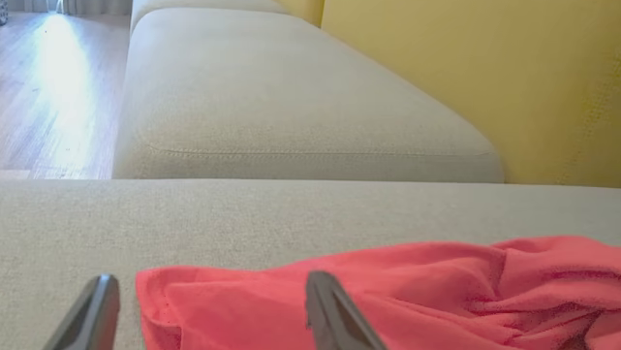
Q: For the spot at [114, 118] and the spot at [608, 7], how much farther from the camera is the first? (Unit: centimetres)
A: about 93.0 cm
Q: Guess how far the spot at [189, 164] is from the lens. (Unit: centimetres)
A: about 60.4 cm
Q: Checking: how far is the spot at [1, 21] from my camera right now? (Unit: centimetres)
A: about 276.3 cm
Q: For the log: distance between the spot at [479, 235] and the spot at [1, 21]? (Unit: centimetres)
A: about 328.0 cm
Q: Depth to the spot at [479, 235], please. (Unit: centimetres)
A: about 40.8 cm
Q: how far away is the spot at [381, 15] from the camera in this shot
(Unit: centimetres)
A: about 127.2 cm
Q: Work out how far the spot at [462, 54] is from the camera's viewpoint. (Unit: centimetres)
A: about 94.5 cm
